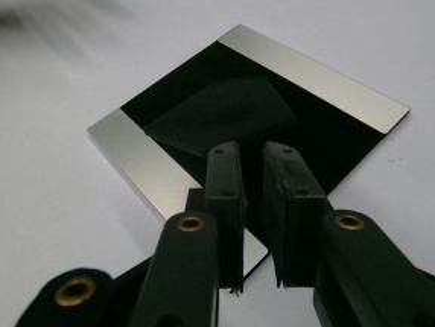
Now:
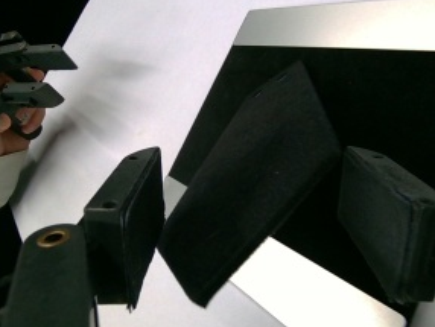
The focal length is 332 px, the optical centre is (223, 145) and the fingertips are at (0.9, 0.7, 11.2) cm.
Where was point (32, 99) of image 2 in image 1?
out of view
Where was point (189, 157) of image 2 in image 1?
[144, 103]
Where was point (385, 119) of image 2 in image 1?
[302, 137]
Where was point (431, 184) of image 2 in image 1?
[318, 180]
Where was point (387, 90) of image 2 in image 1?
[310, 121]
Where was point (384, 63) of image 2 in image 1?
[315, 105]
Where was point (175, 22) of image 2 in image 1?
out of view
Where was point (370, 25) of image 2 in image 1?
[317, 79]
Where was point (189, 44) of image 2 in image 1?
[177, 19]
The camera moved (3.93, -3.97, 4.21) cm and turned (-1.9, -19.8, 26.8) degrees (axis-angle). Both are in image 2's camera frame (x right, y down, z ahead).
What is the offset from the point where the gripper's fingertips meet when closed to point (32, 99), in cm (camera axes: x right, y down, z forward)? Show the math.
Same point in image 1: out of view, so can't triangulate
Depth ≈ 26.0 cm
Right of the camera = (x - centre x) * depth / focal length = (32 - 223) * 26.0 / 332 = -15.0 cm
Down from the camera = (y - centre y) * depth / focal length = (99 - 145) * 26.0 / 332 = -3.6 cm
From the fingertips = (right, down, depth) - fingertips = (-15.0, -3.6, 26.0) - (0.9, 0.7, 11.2) = (-15.9, -4.3, 14.8) cm
Between the fingers? no
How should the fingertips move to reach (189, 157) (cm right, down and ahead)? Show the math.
Same point in image 1: (144, 103)
Lens distortion: small
Corrected for the turn = (144, 103) rotated by (1.9, 19.8, -26.8) degrees = (243, 107)
Shift in x = 243 - 189 = 54 px
Pixels from centre = 243 - 223 = 20 px
Depth = (focal length * move right - pixels from centre * move ahead) / shift = (332 * 3.93 - 20 * 4.21) / 54 = (1304.76 - 84.2) / 54 = 1220.56 / 54 = 22.6 cm
Right of the camera = (x - centre x) * depth / focal length = (189 - 223) * 22.6 / 332 = -2.3 cm
Down from the camera = (y - centre y) * depth / focal length = (157 - 145) * 22.6 / 332 = 0.8 cm
From the fingertips = (right, down, depth) - fingertips = (-2.3, 0.8, 22.6) - (0.9, 0.7, 11.2) = (-3.2, 0.1, 11.4) cm
Between the fingers? no
